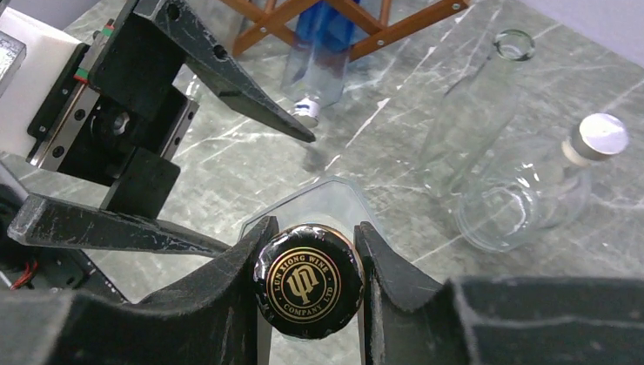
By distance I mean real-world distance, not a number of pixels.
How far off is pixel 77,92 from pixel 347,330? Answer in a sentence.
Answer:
The actual distance between pixel 347,330 and pixel 77,92 is close to 37.1 centimeters.
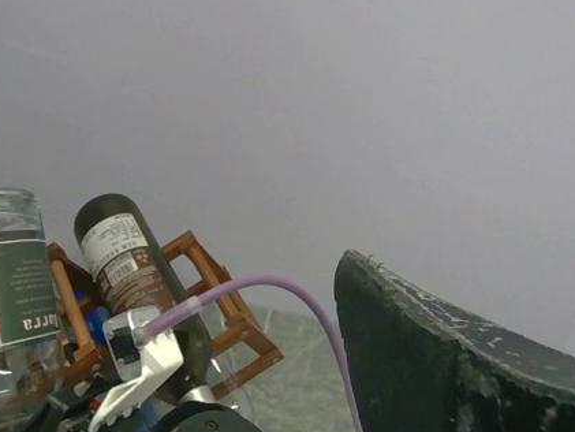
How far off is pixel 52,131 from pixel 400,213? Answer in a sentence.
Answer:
The actual distance between pixel 400,213 and pixel 52,131 is close to 49.7 centimeters.
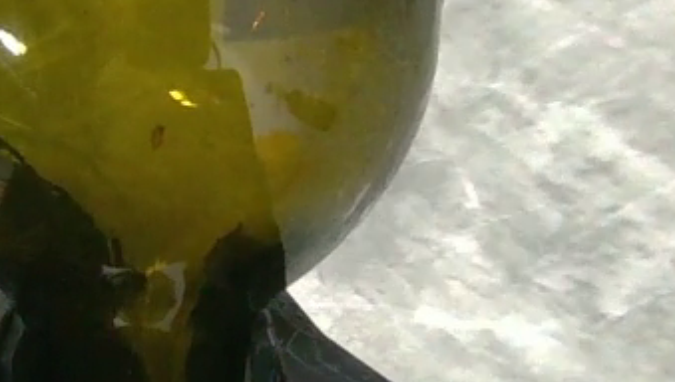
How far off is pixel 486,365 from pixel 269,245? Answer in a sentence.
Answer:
The actual distance between pixel 269,245 and pixel 486,365 is close to 18.0 centimeters.
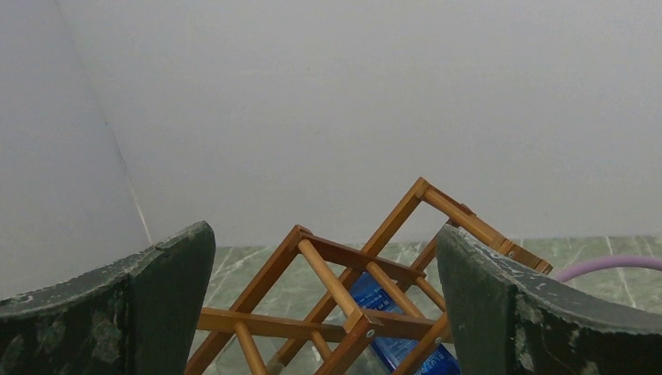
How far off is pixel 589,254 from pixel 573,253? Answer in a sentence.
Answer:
The actual distance between pixel 573,253 and pixel 589,254 is close to 2.5 centimeters.
